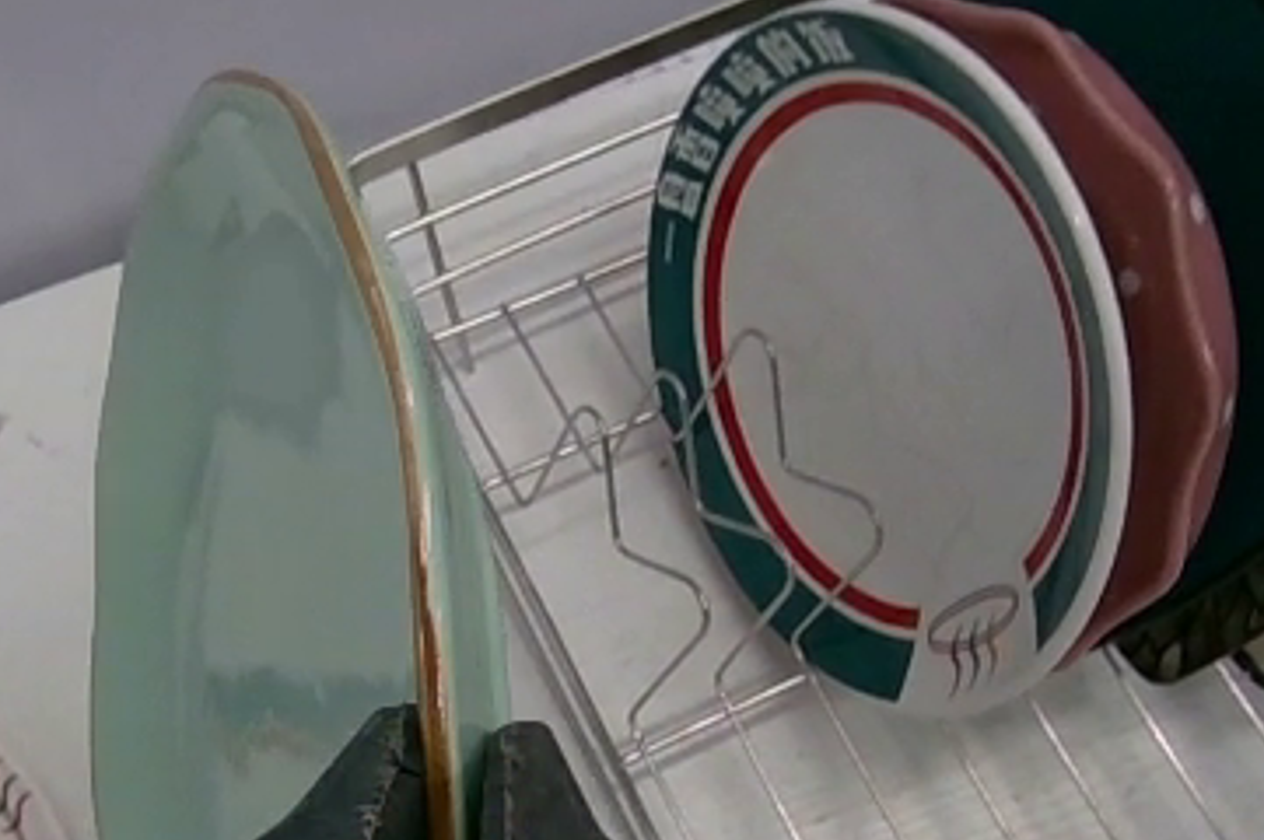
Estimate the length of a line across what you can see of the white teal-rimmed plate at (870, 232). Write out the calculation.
Actual size: about 19.2 cm
Edges: (780, 20), (1006, 697)
Size in the image = sqrt((1006 - 780)^2 + (697 - 20)^2) = 714 px
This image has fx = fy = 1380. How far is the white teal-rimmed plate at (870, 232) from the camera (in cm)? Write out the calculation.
Depth = focal length * actual size / size in the image = 1380 * 19.2 / 714 = 37.1 cm
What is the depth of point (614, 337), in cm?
52.1
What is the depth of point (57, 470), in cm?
51.9
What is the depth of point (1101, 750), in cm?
45.8
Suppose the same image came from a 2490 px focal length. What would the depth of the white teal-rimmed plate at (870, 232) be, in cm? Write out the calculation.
Depth = focal length * actual size / size in the image = 2490 * 19.2 / 714 = 67.0 cm
